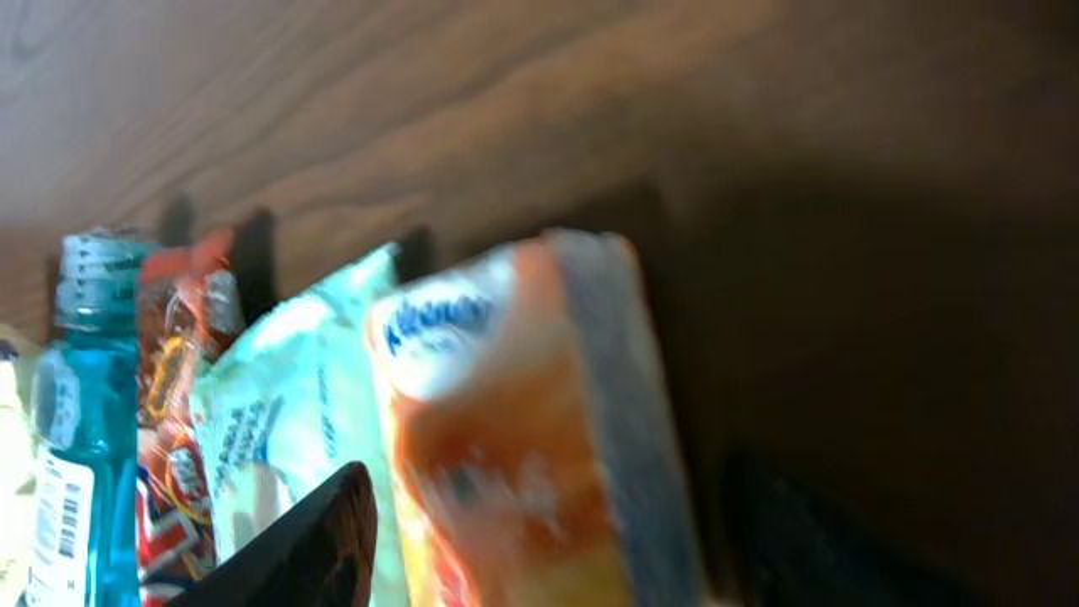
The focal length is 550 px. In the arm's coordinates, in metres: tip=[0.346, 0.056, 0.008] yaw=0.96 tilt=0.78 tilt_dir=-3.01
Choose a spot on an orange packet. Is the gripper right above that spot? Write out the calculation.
Orange packet: at (525, 440)
Going straight down, the gripper lands at: (533, 502)
Gap right in the image ≈ 0.003 m
Gap up in the image ≈ 0.011 m
Image right, in the arm's axes = (cos(yaw), sin(yaw)) = (cos(0.96), sin(0.96)) = (0.574, 0.819)
Image up, in the arm's axes = (-sin(yaw), cos(yaw)) = (-0.819, 0.574)
Move = gap right × image right + gap up × image up = 0.003 × (0.574, 0.819) + 0.011 × (-0.819, 0.574) = (-0.007, 0.009) m
Target = tip + move = (0.346, 0.056) + (-0.007, 0.009) = (0.339, 0.065) m
Distance to move = √((-0.007)² + 0.009²) = 0.011 m
Lined up (within 0.02 m)? 0.011 < 0.02, so yes
